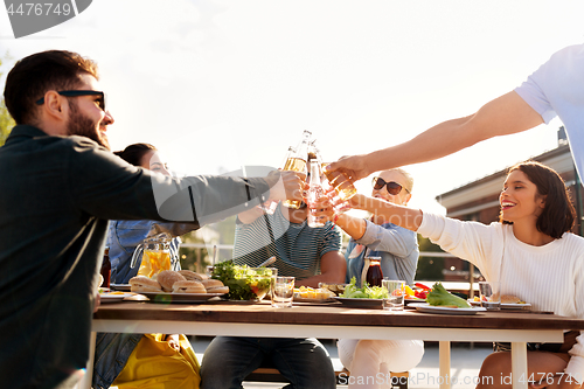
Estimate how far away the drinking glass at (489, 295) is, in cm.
207.4
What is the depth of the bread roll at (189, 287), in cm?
174.6
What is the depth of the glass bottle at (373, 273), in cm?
235.9
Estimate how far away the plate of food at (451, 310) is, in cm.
163.3
